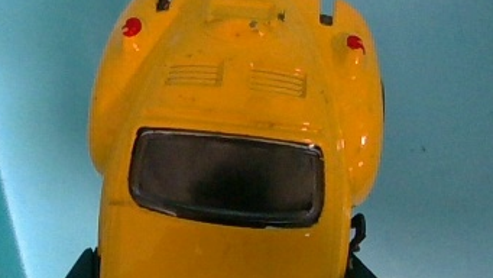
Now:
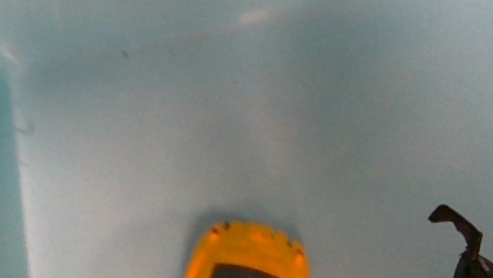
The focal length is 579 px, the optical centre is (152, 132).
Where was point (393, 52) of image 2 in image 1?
out of view
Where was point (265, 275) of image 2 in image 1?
moved
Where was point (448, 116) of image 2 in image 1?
out of view
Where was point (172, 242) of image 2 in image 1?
hidden
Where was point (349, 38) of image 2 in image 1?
out of view
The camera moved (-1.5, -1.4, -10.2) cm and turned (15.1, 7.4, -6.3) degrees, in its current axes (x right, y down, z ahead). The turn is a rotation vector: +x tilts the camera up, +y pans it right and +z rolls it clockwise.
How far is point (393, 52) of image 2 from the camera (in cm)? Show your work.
Same point in image 1: out of view, so can't triangulate
Depth ≈ 24.1 cm
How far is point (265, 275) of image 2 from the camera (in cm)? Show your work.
Same point in image 1: it moved, so can't triangulate
Depth ≈ 20.5 cm
